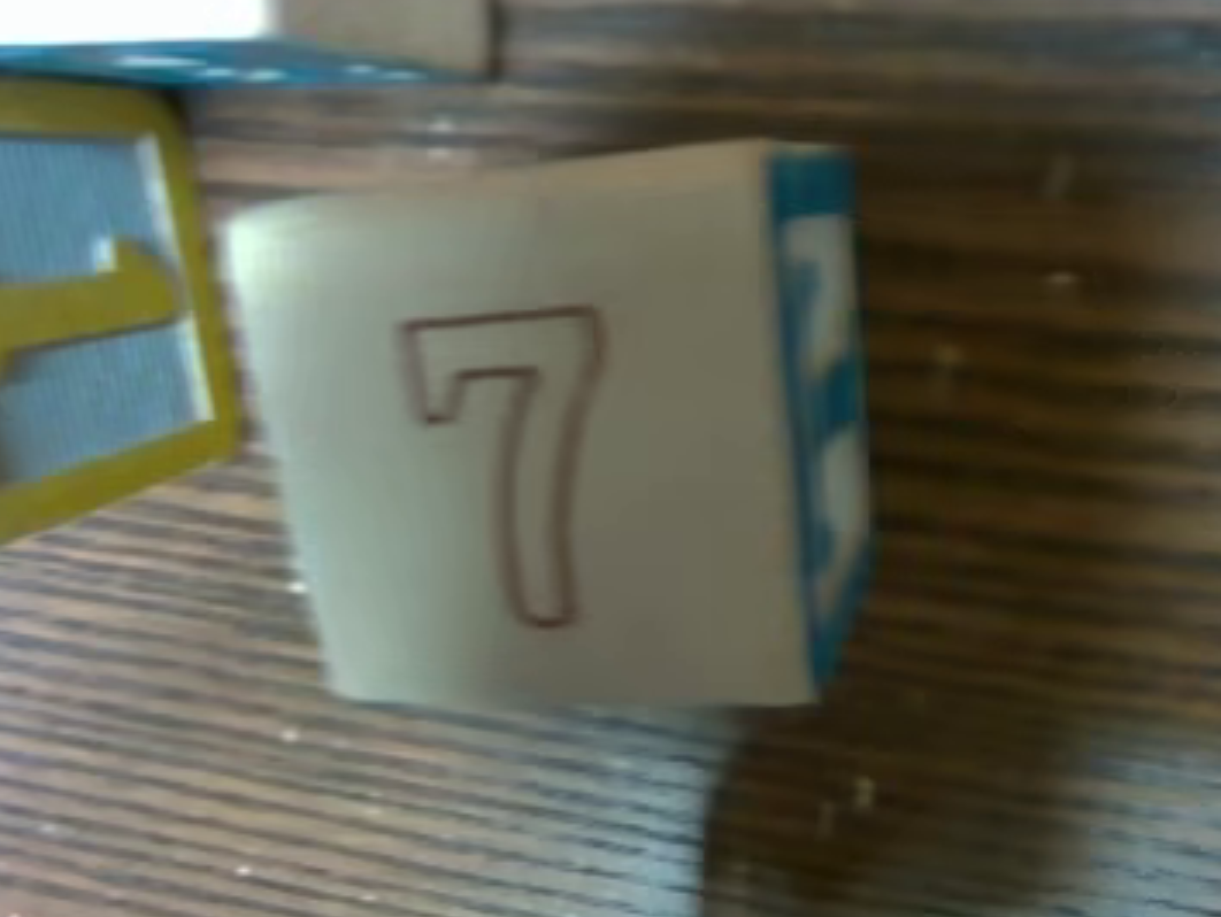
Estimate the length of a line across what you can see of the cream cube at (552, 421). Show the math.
True span ≈ 2.9 cm
Edges: (537, 169), (570, 703)
Span in pixels = √((570 − 537)² + (703 − 169)²) = 535 px
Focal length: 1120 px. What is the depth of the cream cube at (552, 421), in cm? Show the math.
Depth = focal length × true span ÷ span in pixels = 1120 × 2.9 ÷ 535 = 6.1 cm
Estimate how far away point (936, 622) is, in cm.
9.1
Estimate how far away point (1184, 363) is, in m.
0.08
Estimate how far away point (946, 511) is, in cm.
8.7
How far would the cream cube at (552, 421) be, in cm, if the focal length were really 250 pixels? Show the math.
Depth = focal length × true span ÷ span in pixels = 250 × 2.9 ÷ 535 = 1.4 cm
